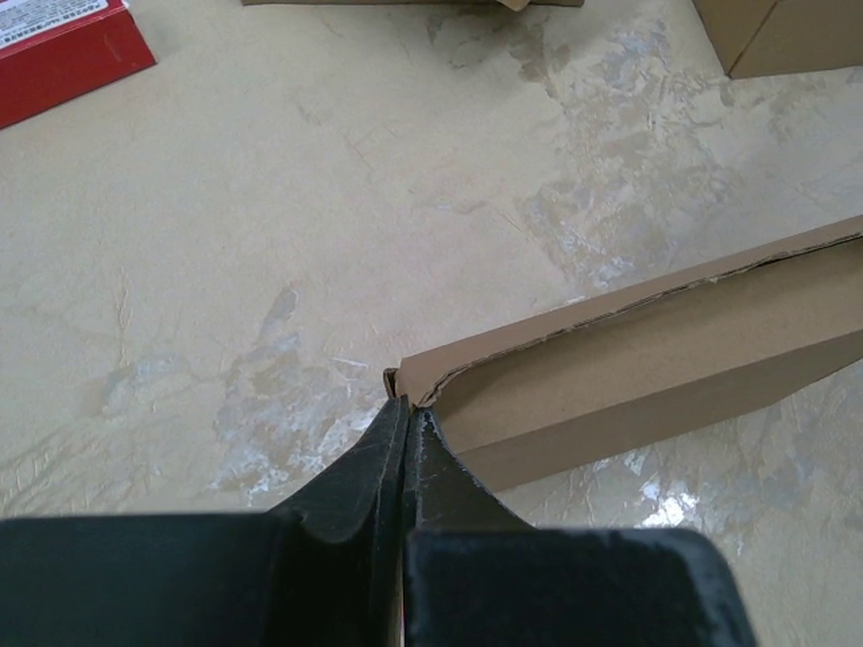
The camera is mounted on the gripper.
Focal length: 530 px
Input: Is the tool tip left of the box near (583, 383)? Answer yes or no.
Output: yes
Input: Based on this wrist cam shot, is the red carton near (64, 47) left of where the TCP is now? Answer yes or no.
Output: yes
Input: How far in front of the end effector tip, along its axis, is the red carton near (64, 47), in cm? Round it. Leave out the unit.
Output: 27
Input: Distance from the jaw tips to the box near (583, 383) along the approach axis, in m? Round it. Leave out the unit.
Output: 0.01
